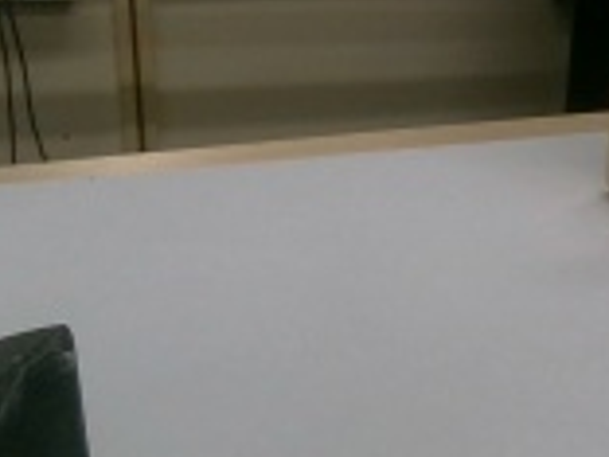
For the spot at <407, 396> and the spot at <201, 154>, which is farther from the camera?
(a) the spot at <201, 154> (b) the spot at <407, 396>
a
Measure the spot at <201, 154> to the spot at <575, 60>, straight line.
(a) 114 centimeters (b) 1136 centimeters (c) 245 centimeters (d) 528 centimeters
a
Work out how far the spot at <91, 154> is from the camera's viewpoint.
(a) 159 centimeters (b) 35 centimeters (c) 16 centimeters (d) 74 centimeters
a
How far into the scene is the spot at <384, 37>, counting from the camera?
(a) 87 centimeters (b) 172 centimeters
b
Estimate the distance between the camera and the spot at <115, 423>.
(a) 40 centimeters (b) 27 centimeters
b
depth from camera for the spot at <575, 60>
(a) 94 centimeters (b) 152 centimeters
b
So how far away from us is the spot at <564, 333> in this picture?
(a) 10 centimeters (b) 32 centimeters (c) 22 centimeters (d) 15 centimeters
b
